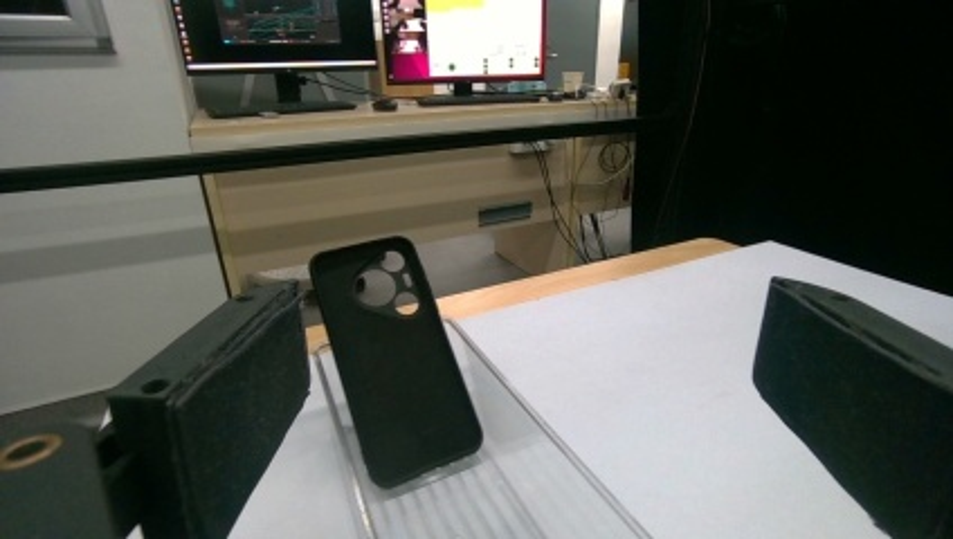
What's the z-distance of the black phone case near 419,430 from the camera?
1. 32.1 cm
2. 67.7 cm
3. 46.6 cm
1.

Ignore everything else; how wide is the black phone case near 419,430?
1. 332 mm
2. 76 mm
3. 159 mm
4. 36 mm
2.

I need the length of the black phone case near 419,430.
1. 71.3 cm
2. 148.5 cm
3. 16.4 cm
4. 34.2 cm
3.

